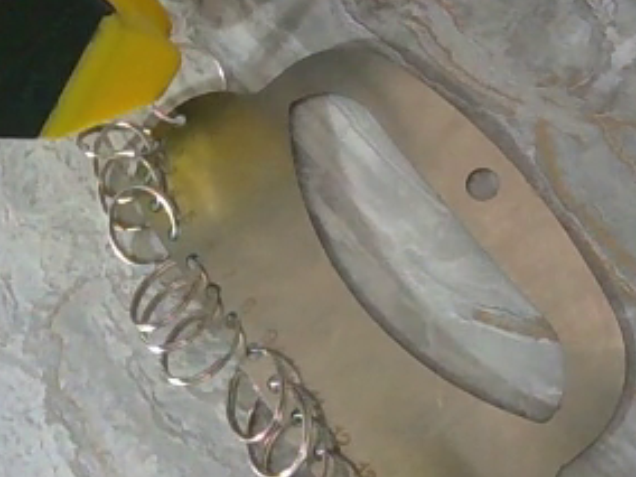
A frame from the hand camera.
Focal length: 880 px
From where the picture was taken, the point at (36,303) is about 258 mm away.
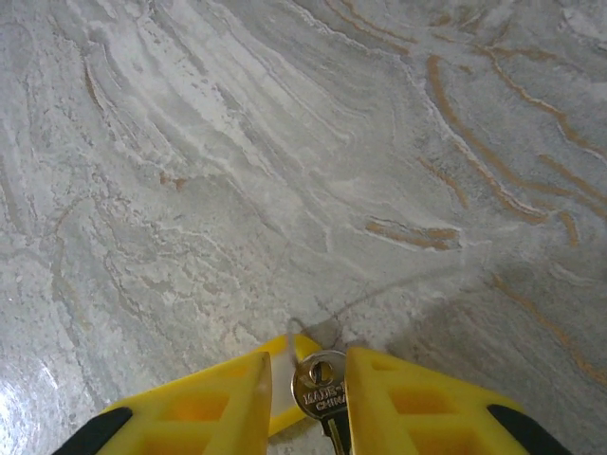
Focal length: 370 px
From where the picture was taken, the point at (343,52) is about 112 mm away.
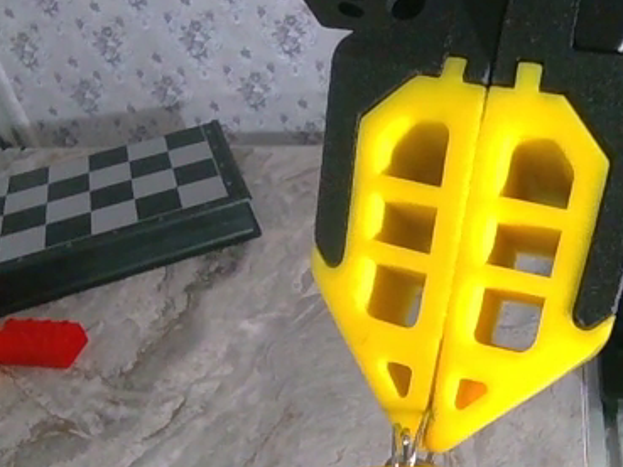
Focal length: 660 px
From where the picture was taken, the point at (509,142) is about 98 mm away.
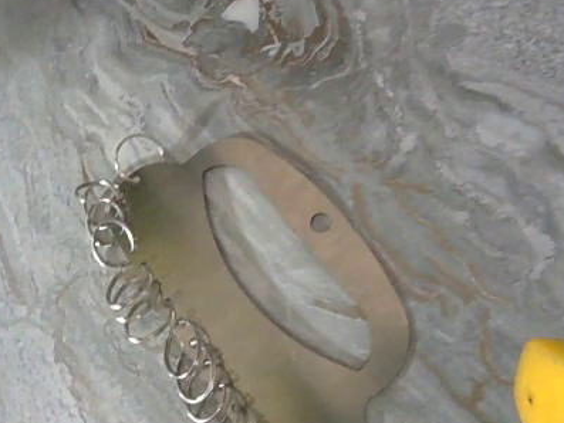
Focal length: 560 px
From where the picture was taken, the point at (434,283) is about 214 mm away.
